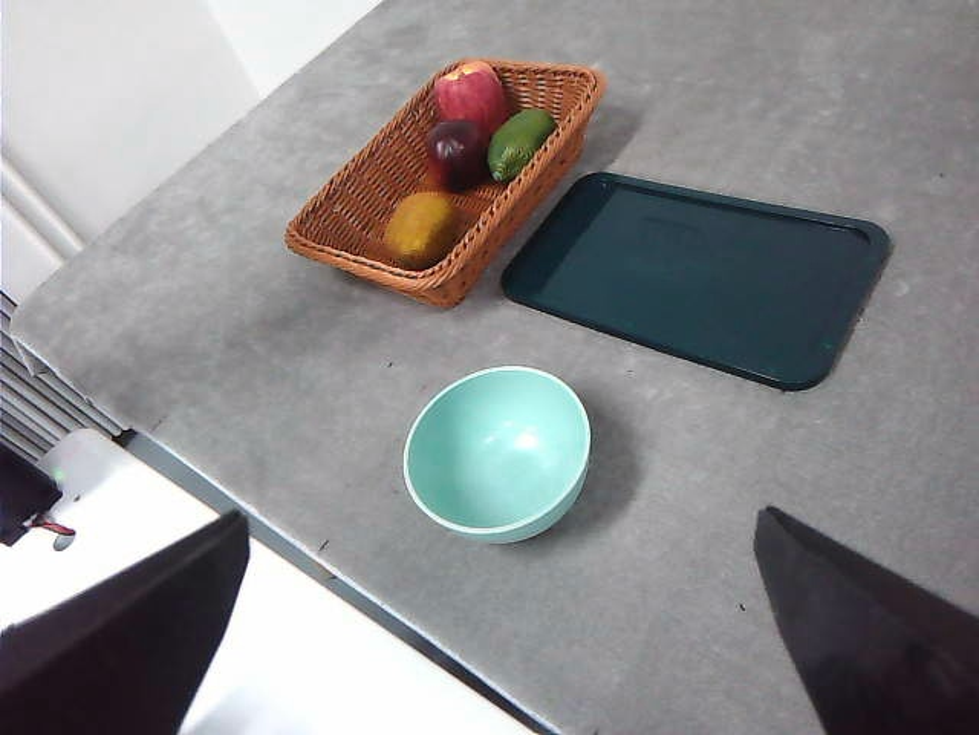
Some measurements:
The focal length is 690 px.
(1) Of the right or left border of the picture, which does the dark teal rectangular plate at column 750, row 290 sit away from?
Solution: left
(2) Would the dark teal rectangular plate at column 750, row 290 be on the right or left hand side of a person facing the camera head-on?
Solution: left
